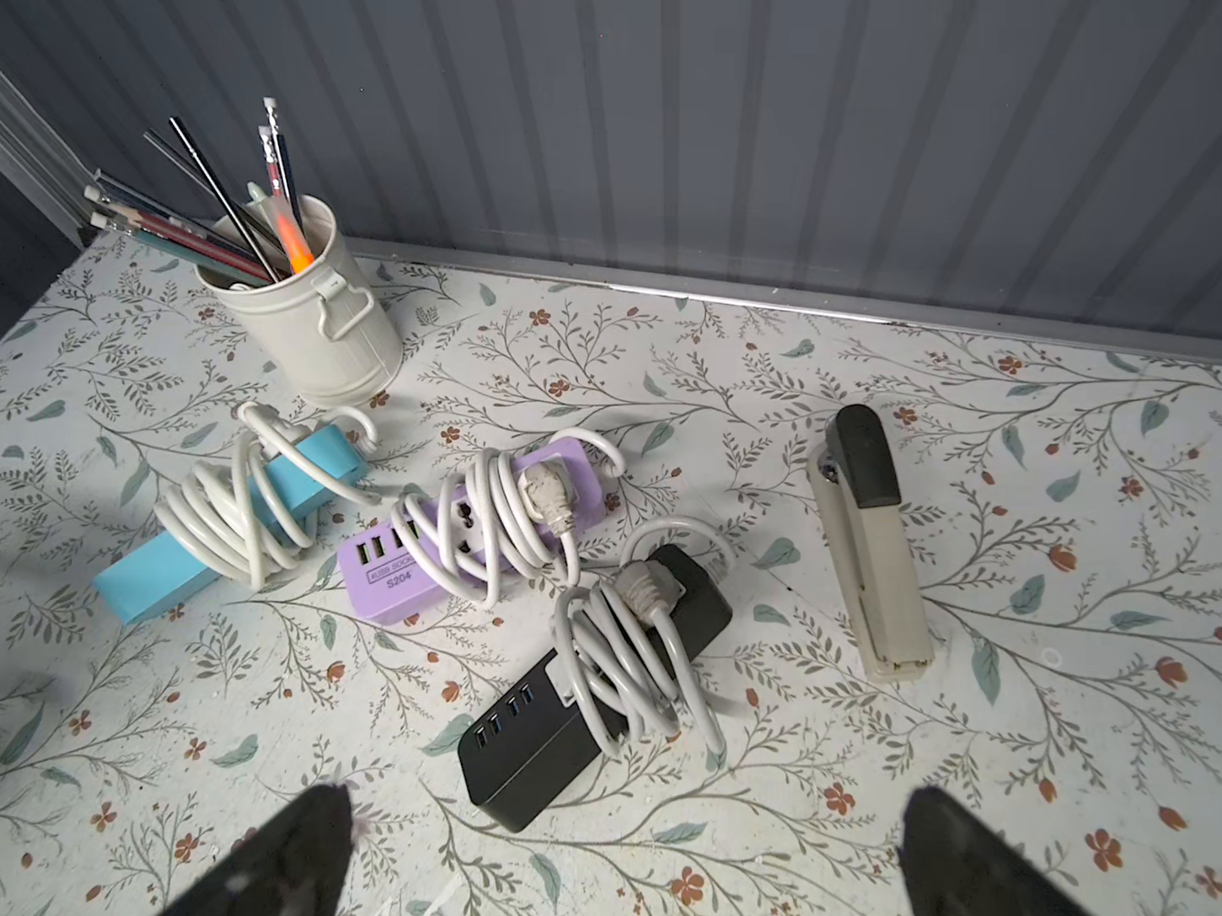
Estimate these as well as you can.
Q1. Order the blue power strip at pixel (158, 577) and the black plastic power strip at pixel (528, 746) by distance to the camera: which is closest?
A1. The black plastic power strip.

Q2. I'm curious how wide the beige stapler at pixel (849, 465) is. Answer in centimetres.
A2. About 4 centimetres.

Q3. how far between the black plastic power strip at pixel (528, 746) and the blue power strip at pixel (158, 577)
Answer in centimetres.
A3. About 25 centimetres.

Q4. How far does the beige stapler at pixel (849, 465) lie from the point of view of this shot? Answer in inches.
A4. About 13 inches.

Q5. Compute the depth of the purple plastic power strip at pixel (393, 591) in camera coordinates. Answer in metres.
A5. About 0.33 metres.

